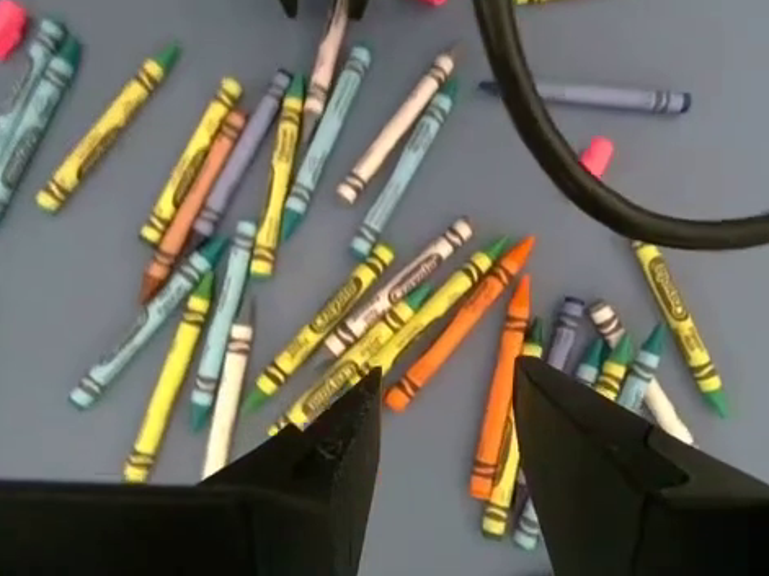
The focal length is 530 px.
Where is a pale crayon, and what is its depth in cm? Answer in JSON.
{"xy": [235, 278], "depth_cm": 21.7}
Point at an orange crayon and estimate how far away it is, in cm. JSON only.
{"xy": [402, 392], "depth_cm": 21.5}
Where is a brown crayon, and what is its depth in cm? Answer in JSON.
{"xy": [173, 242], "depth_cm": 21.9}
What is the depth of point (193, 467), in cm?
21.6
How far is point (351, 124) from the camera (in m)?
0.232
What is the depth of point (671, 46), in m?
0.240
